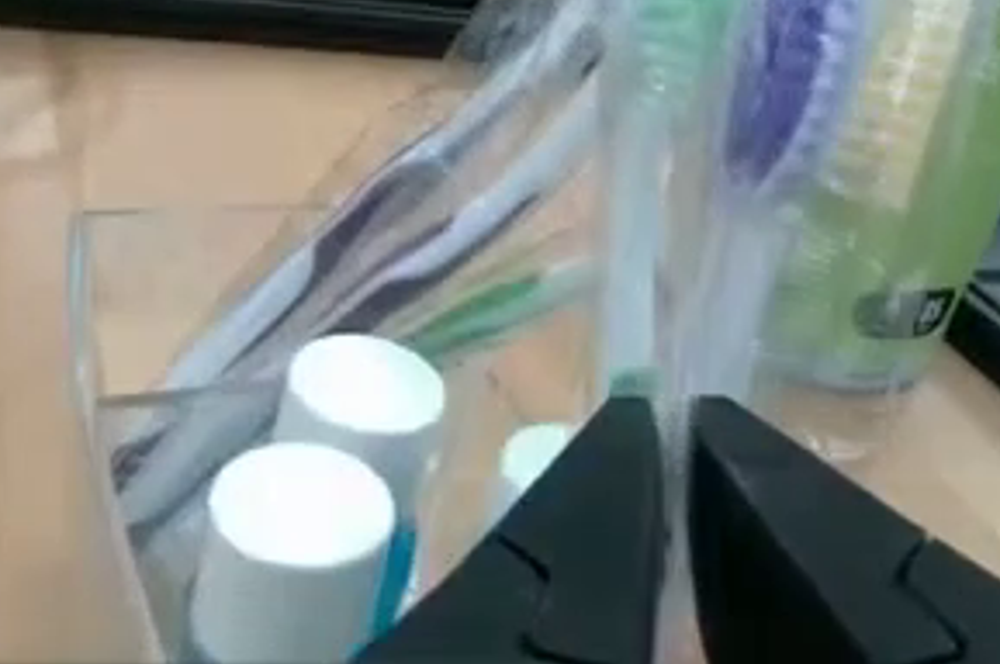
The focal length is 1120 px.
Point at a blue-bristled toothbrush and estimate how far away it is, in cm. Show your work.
Location: (804, 32)
Endpoints: (722, 129), (826, 155)
Span in the image = √((826 − 722)² + (155 − 129)²) = 107 px
Real span ≈ 1.1 cm
Distance = focal length × real span ÷ span in the image = 1120 × 1.1 ÷ 107 = 11.5 cm
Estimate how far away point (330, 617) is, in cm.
12.8
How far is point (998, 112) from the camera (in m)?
0.324
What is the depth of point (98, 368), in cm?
28.2
